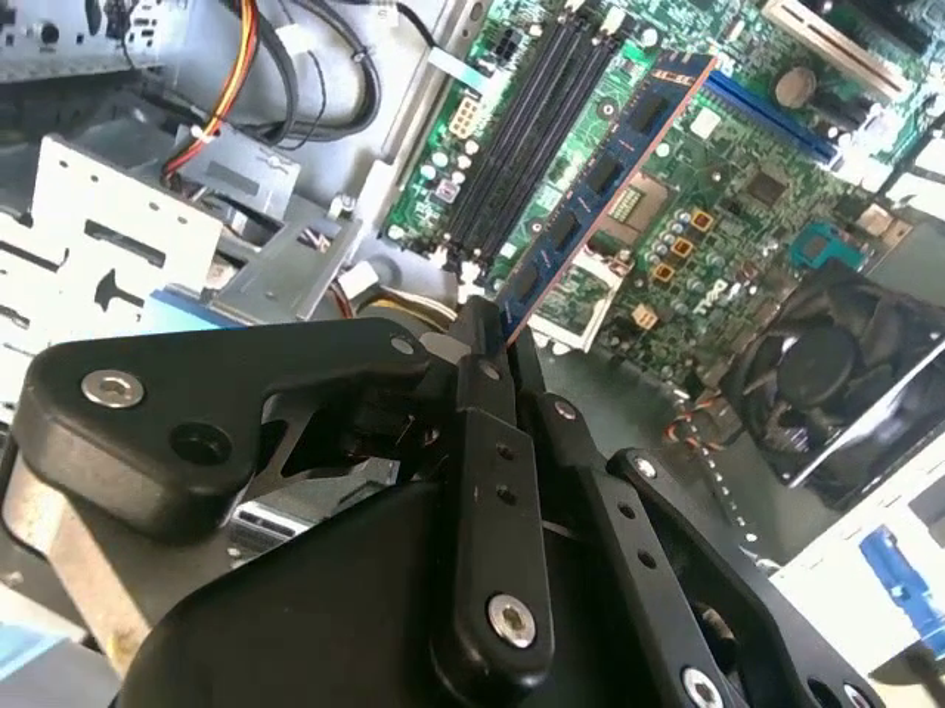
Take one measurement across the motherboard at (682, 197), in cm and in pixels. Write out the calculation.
Physical size ≈ 28.7 cm
Endpoints: (399, 197), (911, 197)
Size in the image = 911 - 399 = 512 px
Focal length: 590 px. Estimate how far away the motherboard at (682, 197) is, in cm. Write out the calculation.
Distance = focal length * physical size / size in the image = 590 * 28.7 / 512 = 33.1 cm
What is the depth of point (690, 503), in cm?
10.8
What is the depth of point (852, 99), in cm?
31.2
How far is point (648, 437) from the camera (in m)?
0.334
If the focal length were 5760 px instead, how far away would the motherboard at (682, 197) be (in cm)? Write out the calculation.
Distance = focal length * physical size / size in the image = 5760 * 28.7 / 512 = 322.9 cm
